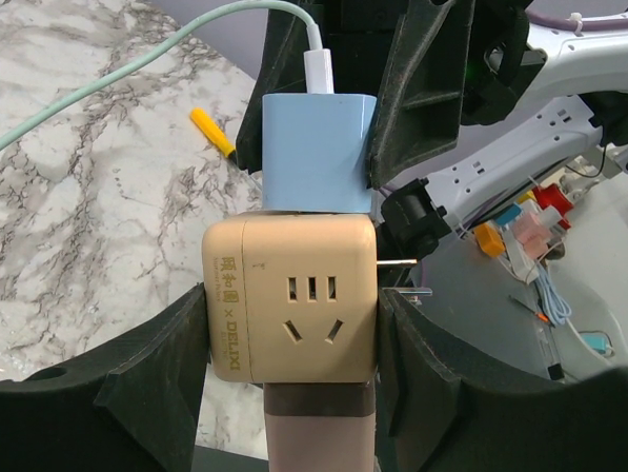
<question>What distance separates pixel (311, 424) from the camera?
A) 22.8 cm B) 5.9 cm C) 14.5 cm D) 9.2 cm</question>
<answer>C)</answer>
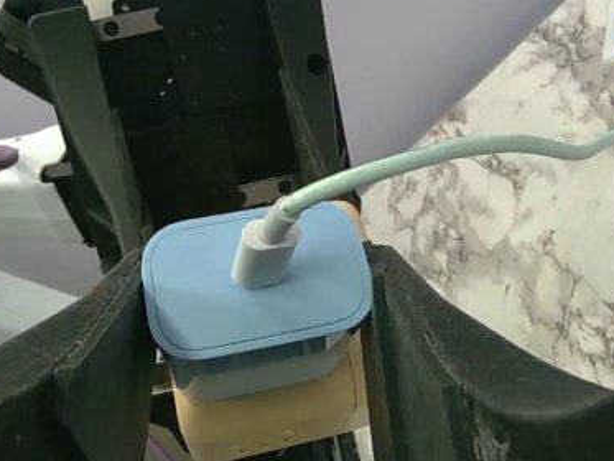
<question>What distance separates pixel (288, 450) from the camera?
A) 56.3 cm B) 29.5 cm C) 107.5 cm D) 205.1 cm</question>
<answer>A)</answer>
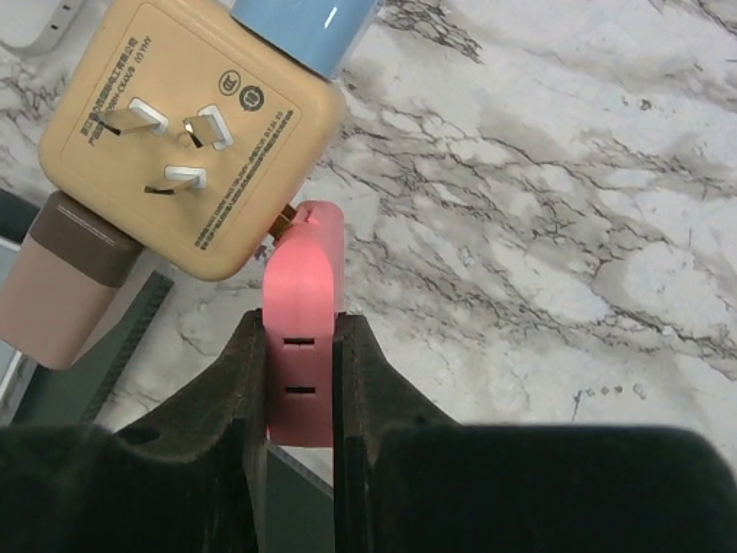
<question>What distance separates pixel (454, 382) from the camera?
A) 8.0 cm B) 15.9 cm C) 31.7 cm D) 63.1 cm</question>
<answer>C)</answer>
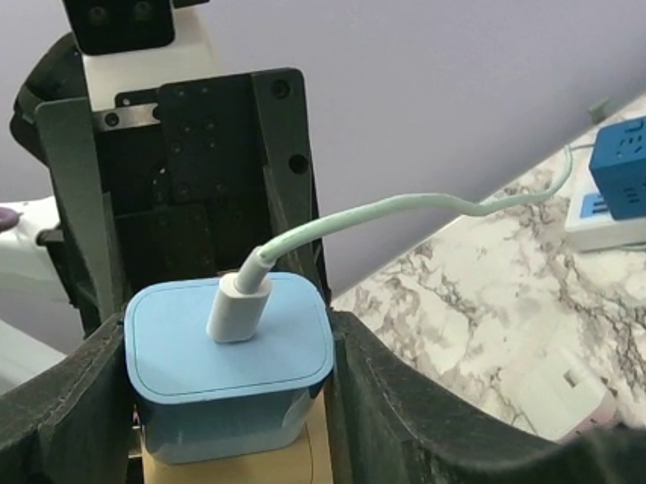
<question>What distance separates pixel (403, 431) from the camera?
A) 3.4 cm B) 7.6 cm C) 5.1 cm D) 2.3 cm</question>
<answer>B)</answer>
